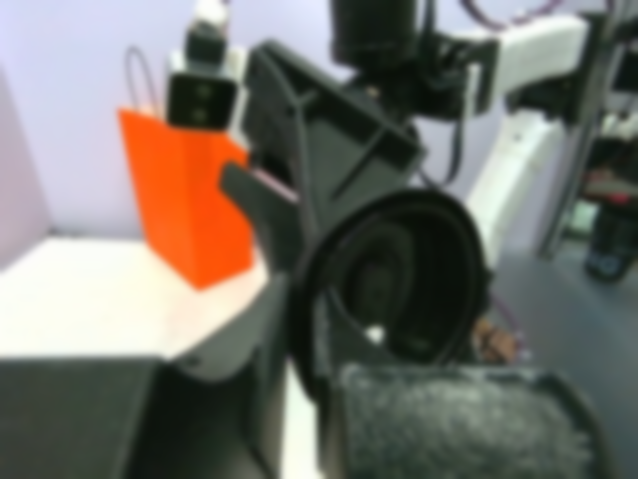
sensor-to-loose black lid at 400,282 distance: 16.6 cm
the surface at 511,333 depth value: 61.2 cm
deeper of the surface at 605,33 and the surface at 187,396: the surface at 605,33
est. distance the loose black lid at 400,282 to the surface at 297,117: 9.0 cm
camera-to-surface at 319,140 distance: 19.7 cm
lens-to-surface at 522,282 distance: 72.9 cm
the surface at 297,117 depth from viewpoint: 18.9 cm
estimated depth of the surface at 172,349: 55.7 cm
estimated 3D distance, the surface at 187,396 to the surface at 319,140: 17.3 cm
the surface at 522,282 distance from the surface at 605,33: 43.7 cm
